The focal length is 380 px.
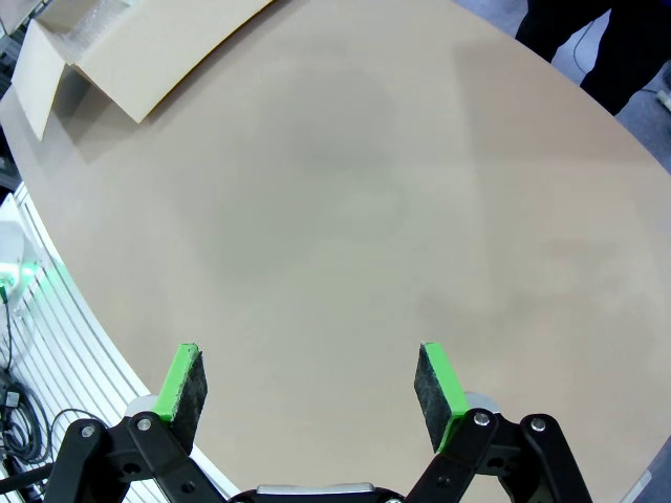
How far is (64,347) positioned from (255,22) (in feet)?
2.070

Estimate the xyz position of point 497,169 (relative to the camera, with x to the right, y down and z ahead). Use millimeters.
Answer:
(164, -91, 354)

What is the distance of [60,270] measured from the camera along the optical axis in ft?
1.922

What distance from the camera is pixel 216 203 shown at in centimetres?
38.3

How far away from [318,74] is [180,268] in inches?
10.34

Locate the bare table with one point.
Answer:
(346, 210)

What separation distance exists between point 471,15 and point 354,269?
356mm

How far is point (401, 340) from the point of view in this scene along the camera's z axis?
34.3 cm

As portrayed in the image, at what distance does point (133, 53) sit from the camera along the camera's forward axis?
338mm

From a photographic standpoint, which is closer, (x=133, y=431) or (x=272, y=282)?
(x=133, y=431)

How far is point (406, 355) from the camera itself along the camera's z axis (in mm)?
340

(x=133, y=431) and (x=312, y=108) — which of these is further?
(x=312, y=108)

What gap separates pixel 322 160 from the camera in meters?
0.374

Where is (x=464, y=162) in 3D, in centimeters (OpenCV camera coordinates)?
(13.0, -9.7, 35.9)

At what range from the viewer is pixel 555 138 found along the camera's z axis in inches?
13.83

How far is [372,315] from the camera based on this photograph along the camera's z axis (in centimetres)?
34.8

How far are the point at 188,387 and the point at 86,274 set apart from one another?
0.401 metres

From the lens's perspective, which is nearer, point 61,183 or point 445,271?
point 445,271
